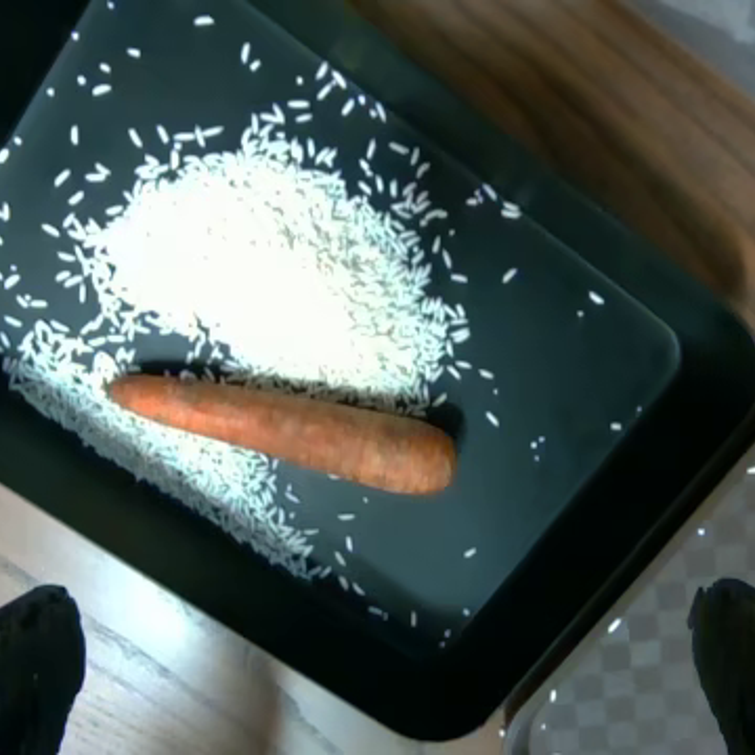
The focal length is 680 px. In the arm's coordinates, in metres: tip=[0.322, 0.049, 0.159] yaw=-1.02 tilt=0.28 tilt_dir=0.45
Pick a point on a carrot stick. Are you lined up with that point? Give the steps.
Carrot stick: at (389, 451)
Spot straight below the gripper: (368, 389)
Error right in the image ≈ 0.007 m
Error up in the image ≈ -0.019 m
Image right, in the arm's axes = (cos(yaw), sin(yaw)) = (cos(-1.02), sin(-1.02)) = (0.523, -0.852)
Image up, in the arm's axes = (-sin(yaw), cos(yaw)) = (0.852, 0.523)
Move = error right · image right + error up · image up = 0.007 · (0.523, -0.852) + (-0.019) · (0.852, 0.523) = (-0.013, -0.016) m
Goal = tip + move = (0.322, 0.049) + (-0.013, -0.016) = (0.309, 0.033) m
Length of the move = √((-0.013)² + (-0.016)²) = 0.021 m
Lined up (within 0.02 m)? 0.021 ≥ 0.02, so no
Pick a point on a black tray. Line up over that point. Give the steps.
Black tray: at (644, 365)
Spot straight below the gripper: (368, 389)
Error right in the image ≈ 0.105 m
Error up in the image ≈ 0.010 m
Image right, in the arm's axes = (cos(yaw), sin(yaw)) = (cos(-1.02), sin(-1.02)) = (0.523, -0.852)
Image up, in the arm's axes = (-sin(yaw), cos(yaw)) = (0.852, 0.523)
Move = error right · image right + error up · image up = 0.105 · (0.523, -0.852) + 0.010 · (0.852, 0.523) = (0.063, -0.084) m
Goal = tip + move = (0.322, 0.049) + (0.063, -0.084) = (0.385, -0.035) m
Length of the move = √(0.063² + (-0.084)²) = 0.105 m
Lined up already (within 0.02 m)? 0.105 ≥ 0.02, so no
